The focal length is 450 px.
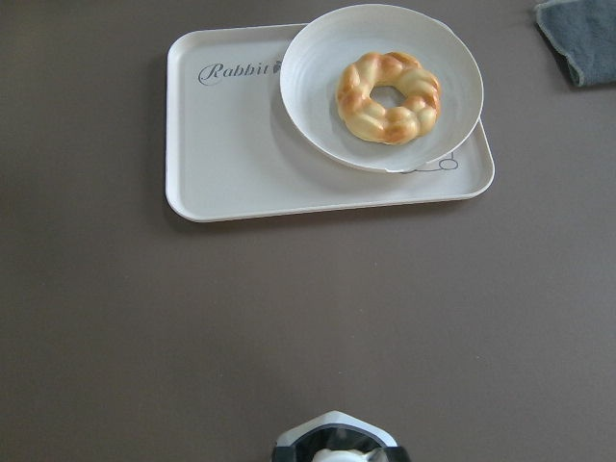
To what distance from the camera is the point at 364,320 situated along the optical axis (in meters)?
0.378

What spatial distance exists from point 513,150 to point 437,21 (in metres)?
0.174

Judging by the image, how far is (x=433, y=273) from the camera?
15.54 inches

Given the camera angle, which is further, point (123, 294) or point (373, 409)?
point (123, 294)

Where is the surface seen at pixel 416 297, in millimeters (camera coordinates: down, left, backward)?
(55, -93, -386)

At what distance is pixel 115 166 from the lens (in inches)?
16.79

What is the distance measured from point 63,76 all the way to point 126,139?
0.108m

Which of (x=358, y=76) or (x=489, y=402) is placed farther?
(x=358, y=76)

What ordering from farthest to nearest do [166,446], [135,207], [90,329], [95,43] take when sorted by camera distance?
[95,43]
[135,207]
[90,329]
[166,446]

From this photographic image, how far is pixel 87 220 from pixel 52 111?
5.20 inches

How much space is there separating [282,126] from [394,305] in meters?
0.205

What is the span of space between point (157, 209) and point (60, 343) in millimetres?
137

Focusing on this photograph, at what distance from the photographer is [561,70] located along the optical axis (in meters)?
0.483

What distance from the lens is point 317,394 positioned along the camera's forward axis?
35.5 centimetres

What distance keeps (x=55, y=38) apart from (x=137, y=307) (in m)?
0.320

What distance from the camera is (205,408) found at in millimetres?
350

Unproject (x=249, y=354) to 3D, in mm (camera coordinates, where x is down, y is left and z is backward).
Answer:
(99, 48, -366)

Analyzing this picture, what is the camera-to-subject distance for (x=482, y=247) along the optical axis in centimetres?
40.5

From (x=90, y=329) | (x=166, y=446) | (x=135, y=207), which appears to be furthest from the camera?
(x=135, y=207)

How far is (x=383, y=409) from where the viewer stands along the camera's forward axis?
1.156 ft

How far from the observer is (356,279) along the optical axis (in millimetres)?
391

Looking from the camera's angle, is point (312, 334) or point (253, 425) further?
point (312, 334)

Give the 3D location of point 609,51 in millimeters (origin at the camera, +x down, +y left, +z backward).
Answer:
(-199, -329, -486)
